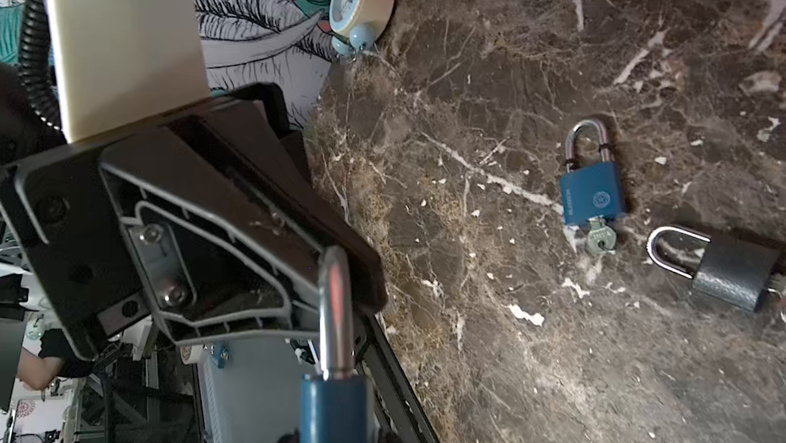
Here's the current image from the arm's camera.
Measured in 3D, the distance from the blue padlock near [592, 193] to the black padlock near [730, 277] is 8.6 centimeters.
The image puts the blue padlock near [592, 193] at a depth of 29.6 centimeters.
For the black padlock near [730, 277], the width is 3.1 centimeters.
Along the camera's viewing axis, the black padlock near [730, 277] is 22.9 centimeters out.
